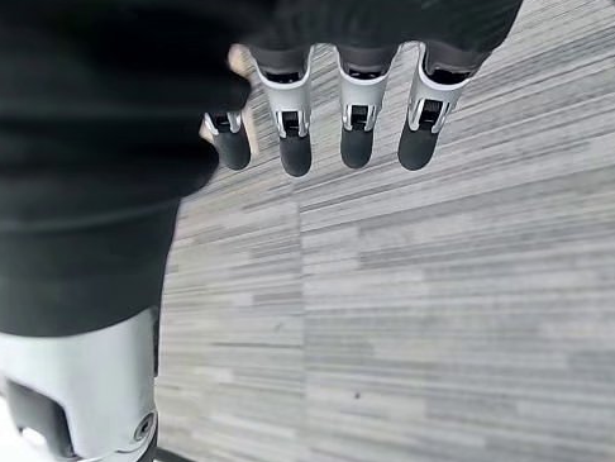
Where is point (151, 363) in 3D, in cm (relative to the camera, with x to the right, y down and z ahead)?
(-2.7, 2.3, 6.7)

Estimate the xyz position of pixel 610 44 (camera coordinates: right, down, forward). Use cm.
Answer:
(38.3, -23.5, 54.7)

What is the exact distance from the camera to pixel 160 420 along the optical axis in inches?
48.27

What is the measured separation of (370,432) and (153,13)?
81.2 centimetres

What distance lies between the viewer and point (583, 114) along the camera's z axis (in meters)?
0.56

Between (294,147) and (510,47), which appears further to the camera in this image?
(510,47)

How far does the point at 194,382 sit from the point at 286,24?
1.19 metres

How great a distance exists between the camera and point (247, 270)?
98.4 centimetres

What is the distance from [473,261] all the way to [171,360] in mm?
947

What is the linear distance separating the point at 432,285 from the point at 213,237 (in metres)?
0.62

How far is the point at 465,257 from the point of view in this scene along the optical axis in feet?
2.12

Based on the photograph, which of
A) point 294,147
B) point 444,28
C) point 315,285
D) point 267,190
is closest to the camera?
point 444,28

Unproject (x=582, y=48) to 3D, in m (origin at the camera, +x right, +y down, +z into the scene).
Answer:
(0.360, -0.238, 0.565)

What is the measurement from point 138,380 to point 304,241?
80.3cm

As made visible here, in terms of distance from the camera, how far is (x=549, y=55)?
1.937ft

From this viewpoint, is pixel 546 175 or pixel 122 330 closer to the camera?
pixel 122 330

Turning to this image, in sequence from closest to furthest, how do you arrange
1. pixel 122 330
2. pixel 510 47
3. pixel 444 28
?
pixel 122 330 < pixel 444 28 < pixel 510 47

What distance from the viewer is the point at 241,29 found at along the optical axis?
0.06 m

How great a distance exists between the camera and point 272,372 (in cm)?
91.1

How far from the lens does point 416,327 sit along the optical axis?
0.69 meters

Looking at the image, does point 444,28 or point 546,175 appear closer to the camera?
point 444,28

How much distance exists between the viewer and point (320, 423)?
0.81 m
